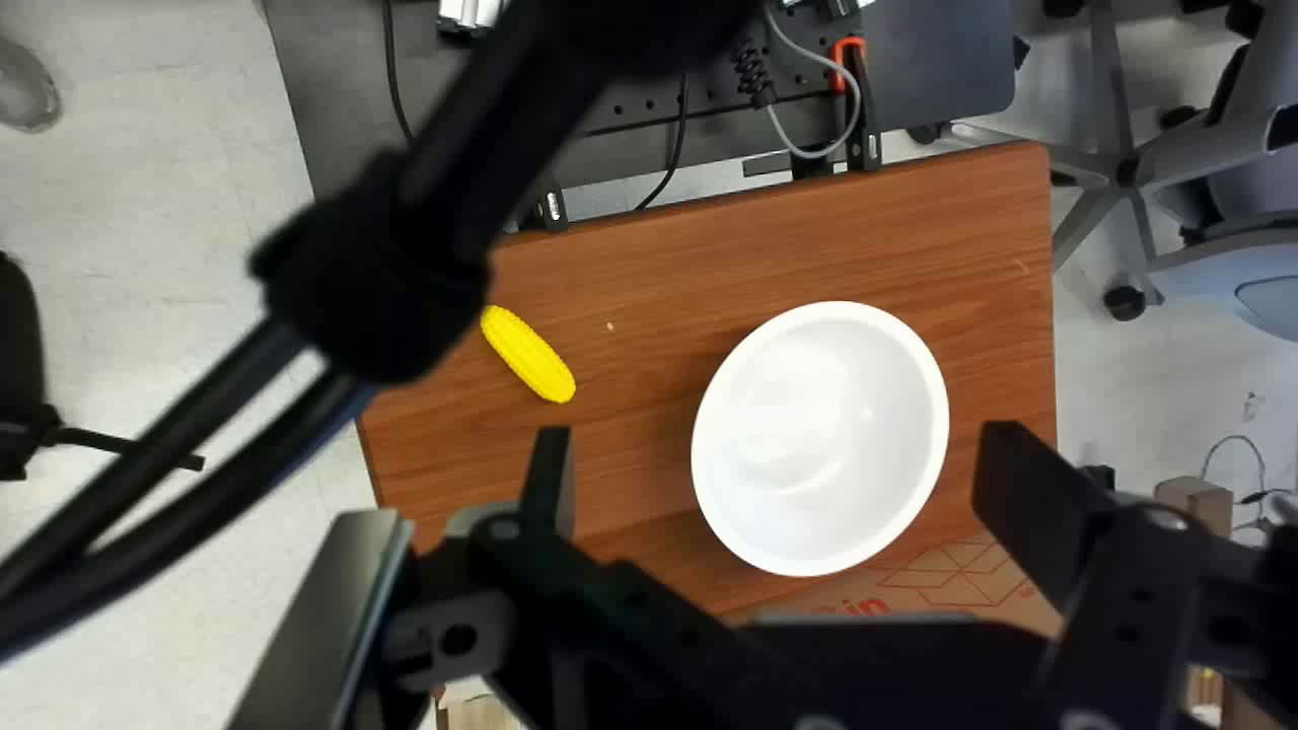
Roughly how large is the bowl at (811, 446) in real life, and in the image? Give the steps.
Actual size ~ 21.1 cm
Edges: (756, 567), (884, 311)
Size in pixels = sqrt((884 - 756)**2 + (567 - 311)**2) = 286 px
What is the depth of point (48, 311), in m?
1.171
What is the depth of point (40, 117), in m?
1.112
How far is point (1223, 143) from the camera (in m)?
1.034
